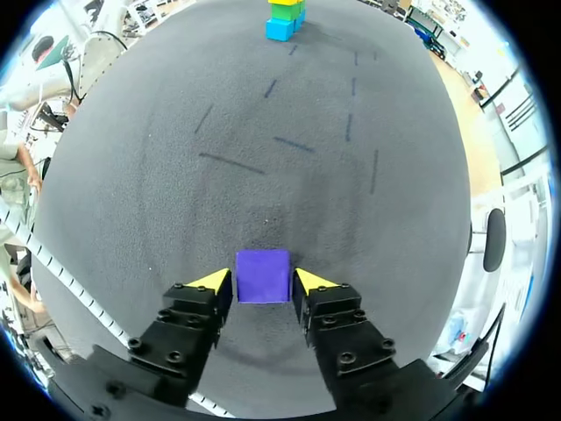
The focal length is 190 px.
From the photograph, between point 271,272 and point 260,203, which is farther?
point 260,203

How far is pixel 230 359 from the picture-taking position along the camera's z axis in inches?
4.43

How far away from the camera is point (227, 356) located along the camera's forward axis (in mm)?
113

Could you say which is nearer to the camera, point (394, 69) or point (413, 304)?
point (413, 304)

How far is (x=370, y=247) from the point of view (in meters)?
0.13

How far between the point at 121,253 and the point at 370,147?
0.830 ft

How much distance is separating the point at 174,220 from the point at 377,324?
194 mm

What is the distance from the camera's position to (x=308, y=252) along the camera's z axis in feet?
0.43

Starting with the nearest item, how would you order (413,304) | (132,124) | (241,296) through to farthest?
(241,296) < (413,304) < (132,124)

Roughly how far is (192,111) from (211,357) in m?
0.23

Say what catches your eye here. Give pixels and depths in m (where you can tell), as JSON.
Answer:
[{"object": "pyramid", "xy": [282, 17]}, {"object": "purple cube", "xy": [262, 275], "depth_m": 0.095}]

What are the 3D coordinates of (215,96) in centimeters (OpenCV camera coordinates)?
(-5.5, -10.9, 15.9)

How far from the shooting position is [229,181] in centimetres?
14.1

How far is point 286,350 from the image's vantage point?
0.375ft

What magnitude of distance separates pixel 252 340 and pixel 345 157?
16.9 centimetres

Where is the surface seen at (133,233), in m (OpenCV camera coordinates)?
(-0.122, 0.026, 0.134)

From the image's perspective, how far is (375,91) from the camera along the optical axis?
6.38 inches

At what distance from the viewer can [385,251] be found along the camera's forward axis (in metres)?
0.13
